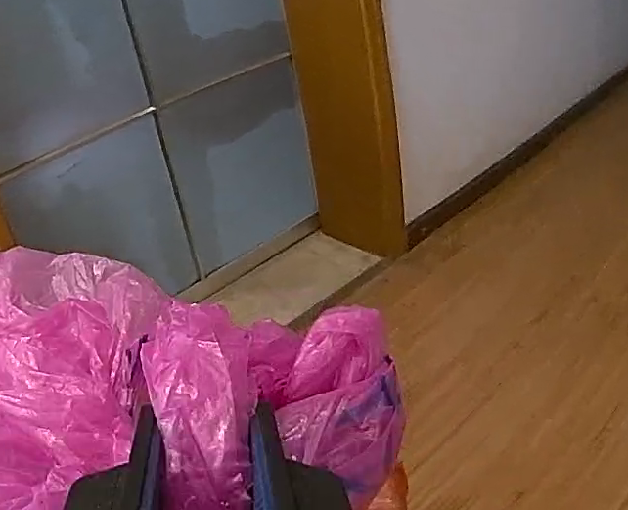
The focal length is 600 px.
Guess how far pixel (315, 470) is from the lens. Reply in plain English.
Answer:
Around 0.3 ft.
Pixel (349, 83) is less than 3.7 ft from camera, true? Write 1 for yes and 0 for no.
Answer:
0
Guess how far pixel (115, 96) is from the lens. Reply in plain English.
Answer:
4.3 ft or so.
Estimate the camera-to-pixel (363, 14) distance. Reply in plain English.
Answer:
About 4.4 ft.
